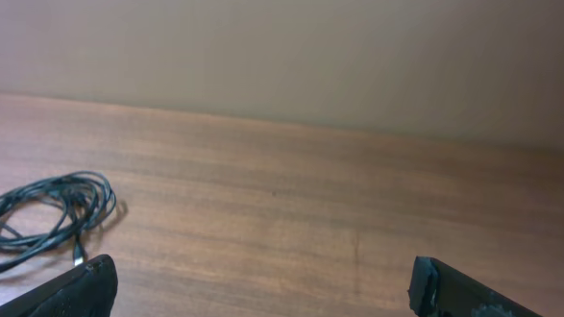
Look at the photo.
[request] In the left-right direction, how far is the coil near (31, 221) from the fingers?
[1] 268 mm right
[2] 268 mm left
[reply] [2]
[request] How far forward must the end effector still travel before its fingertips come level with the coil near (31, 221)?
[1] 211 mm
[2] 446 mm
[reply] [1]
